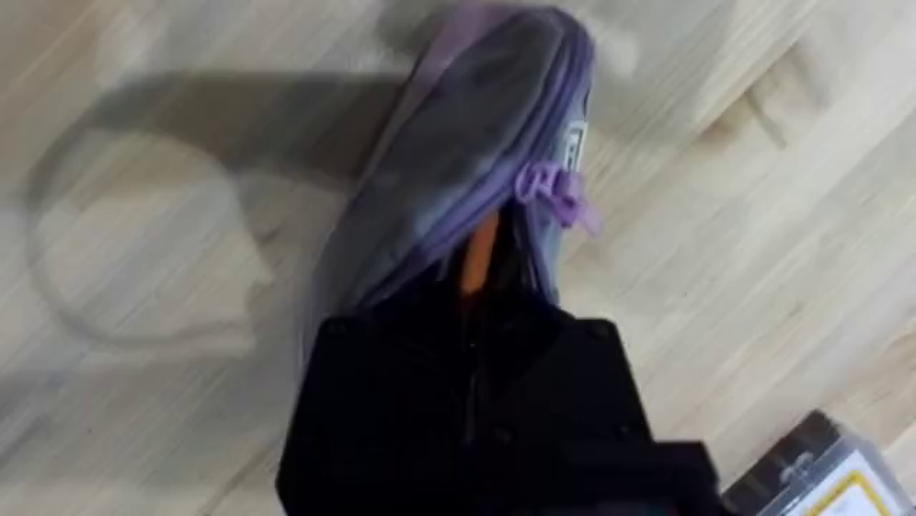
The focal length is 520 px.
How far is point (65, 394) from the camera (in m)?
0.25
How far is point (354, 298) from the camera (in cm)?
17.9
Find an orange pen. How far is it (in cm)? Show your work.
Position in the image: (477, 265)
Opposite edges: (467, 300), (488, 214)
Apparent size = √((488 - 467)² + (300 - 214)²) = 89 px
Real size ≈ 3.0 cm
Distance from the camera = focal length · real size / apparent size = 520 · 3.0 / 89 = 17.5 cm
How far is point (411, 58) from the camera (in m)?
0.24
